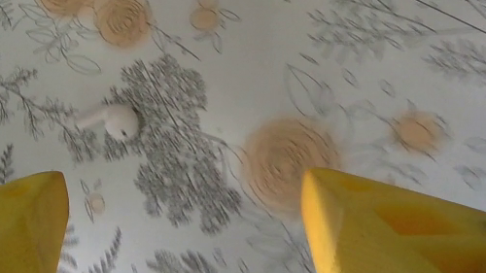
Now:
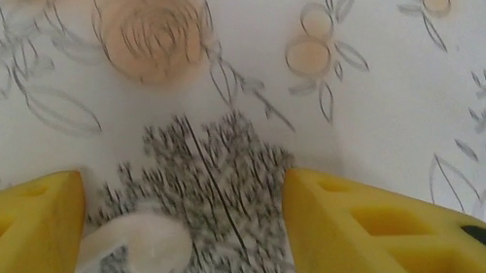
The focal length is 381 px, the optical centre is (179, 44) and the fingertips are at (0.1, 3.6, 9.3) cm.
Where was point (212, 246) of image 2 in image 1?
[159, 126]
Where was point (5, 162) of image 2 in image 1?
[59, 92]
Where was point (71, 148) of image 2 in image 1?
[88, 82]
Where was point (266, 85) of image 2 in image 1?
[182, 38]
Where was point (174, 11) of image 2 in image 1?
[131, 7]
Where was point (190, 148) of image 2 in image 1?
[144, 75]
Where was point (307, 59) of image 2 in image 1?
[203, 20]
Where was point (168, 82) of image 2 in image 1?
[131, 43]
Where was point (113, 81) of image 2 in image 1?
[105, 47]
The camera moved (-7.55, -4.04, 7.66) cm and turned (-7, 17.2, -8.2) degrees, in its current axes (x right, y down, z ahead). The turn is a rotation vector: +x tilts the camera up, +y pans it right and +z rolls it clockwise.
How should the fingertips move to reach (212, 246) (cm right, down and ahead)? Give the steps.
In image 1: (159, 126)
Lens distortion: small
Corrected for the turn = (159, 126) rotated by (7, -17.2, 8.2) degrees = (32, 70)
Parallax in x = 32 - 212 = -180 px
Pixels from centre = 32 - 179 = -147 px
Depth = (focal length · move right - pixels from centre · move ahead) / parallax = (381 · (-7.55) - (-147) · 7.66) / (-180) = (-2876.55 - (-1126.02)) / (-180) = -1750.53 / (-180) = 9.7 cm
Right of the camera = (x - centre x) · depth / focal length = (212 - 179) · 9.7 / 381 = 0.8 cm
Down from the camera = (y - centre y) · depth / focal length = (246 - 44) · 9.7 / 381 = 5.1 cm
Offset = (right, down, depth) - fingertips = (0.8, 5.1, 9.7) - (0.1, 3.6, 9.3) = (0.7, 1.5, 0.4) cm
Would the fingertips close on that exact spot? maybe
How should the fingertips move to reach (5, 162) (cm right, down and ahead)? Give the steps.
In image 1: (59, 92)
Lens distortion: small
Corrected for the turn = (59, 92) rotated by (7, -17.2, 8.2) degrees = (-87, 20)
Parallax in y = 20 - 162 = -142 px
Pixels from centre = 20 - 44 = -24 px
Depth = (focal length · move down - pixels from centre · move ahead) / parallax = (381 · (-4.04) - (-24) · 7.66) / (-142) = (-1539.24 - (-183.84)) / (-142) = -1355.4 / (-142) = 9.5 cm
Right of the camera = (x - centre x) · depth / focal length = (5 - 179) · 9.5 / 381 = -4.3 cm
Down from the camera = (y - centre y) · depth / focal length = (162 - 44) · 9.5 / 381 = 2.9 cm
Offset = (right, down, depth) - fingertips = (-4.3, 2.9, 9.5) - (0.1, 3.6, 9.3) = (-4.4, -0.7, 0.2) cm
Would the fingertips close on that exact spot? maybe
